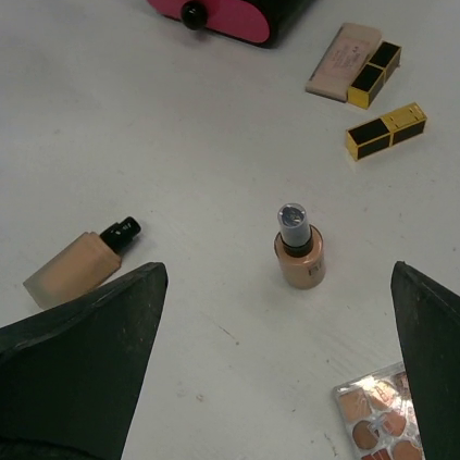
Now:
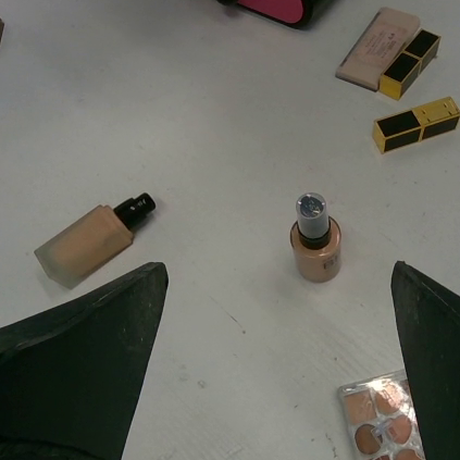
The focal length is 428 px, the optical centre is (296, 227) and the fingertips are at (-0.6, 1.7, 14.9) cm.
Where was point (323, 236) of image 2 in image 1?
[305, 244]
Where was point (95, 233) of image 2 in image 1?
[82, 260]
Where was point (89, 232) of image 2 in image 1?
[77, 259]
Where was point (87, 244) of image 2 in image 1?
[76, 271]
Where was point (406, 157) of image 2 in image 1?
[378, 162]
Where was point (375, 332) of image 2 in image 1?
[364, 332]
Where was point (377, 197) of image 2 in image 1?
[355, 202]
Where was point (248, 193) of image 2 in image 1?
[230, 208]
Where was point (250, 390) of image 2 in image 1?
[248, 400]
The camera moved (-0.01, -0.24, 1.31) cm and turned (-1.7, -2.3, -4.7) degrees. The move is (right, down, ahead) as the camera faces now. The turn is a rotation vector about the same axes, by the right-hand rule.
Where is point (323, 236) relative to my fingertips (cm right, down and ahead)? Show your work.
In image 1: (305, 244)
Lens distortion: small
With the camera's turn undone = (305, 244) rotated by (1.7, 2.3, 4.7) degrees = (321, 233)
Disparity in y = 233 - 236 = -3 px, too small to triangulate
Estimated depth: about 28.4 cm
Right of the camera = (x - centre x) * depth / focal length = (323 - 296) * 28.4 / 428 = 1.8 cm
Down from the camera = (y - centre y) * depth / focal length = (236 - 227) * 28.4 / 428 = 0.6 cm
Offset = (right, down, depth) - fingertips = (1.8, 0.6, 28.4) - (-0.6, 1.7, 14.9) = (2.4, -1.1, 13.5) cm
Would closing now pinch that exact spot? no
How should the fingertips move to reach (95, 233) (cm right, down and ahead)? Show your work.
In image 1: (82, 260)
Lens distortion: small
With the camera's turn undone = (82, 260) rotated by (1.7, 2.3, 4.7) degrees = (102, 230)
Disparity in x = 102 - 95 = 7 px, too small to triangulate
Estimated depth: about 34.3 cm
Right of the camera: about -16.3 cm
Down from the camera: about 0.5 cm
Offset = (right, down, depth) - fingertips = (-16.3, 0.5, 34.3) - (-0.6, 1.7, 14.9) = (-15.7, -1.2, 19.4) cm
Would closing now pinch that exact spot? no
